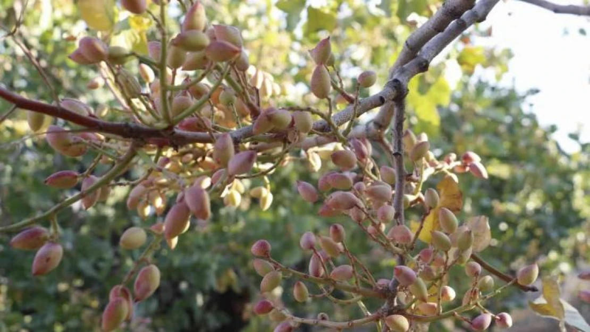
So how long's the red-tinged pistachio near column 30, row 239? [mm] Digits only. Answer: 22
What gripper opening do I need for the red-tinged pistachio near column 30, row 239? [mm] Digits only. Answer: 12
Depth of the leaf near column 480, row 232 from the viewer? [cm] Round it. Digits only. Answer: 68
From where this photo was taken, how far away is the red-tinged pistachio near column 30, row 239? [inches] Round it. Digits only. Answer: 23
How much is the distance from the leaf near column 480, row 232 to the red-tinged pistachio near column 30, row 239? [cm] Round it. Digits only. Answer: 28
